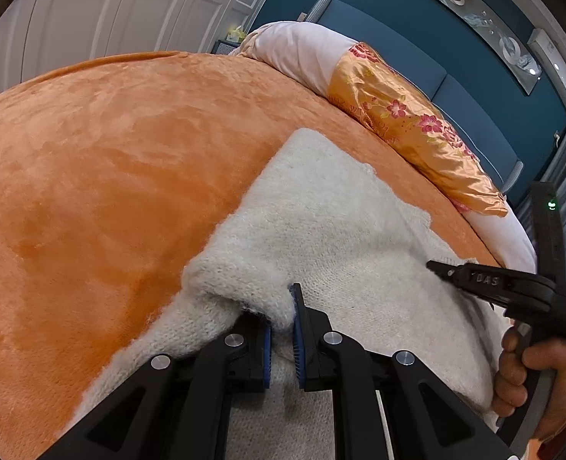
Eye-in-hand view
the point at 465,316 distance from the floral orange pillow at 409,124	58.6 centimeters.
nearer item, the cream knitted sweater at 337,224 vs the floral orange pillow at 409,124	The cream knitted sweater.
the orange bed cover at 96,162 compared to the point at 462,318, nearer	The orange bed cover at 96,162.
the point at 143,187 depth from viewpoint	11.0 centimeters.
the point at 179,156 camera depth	13.9 centimeters.
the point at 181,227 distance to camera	10.7 centimeters.
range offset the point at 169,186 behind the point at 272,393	4.2 centimeters.
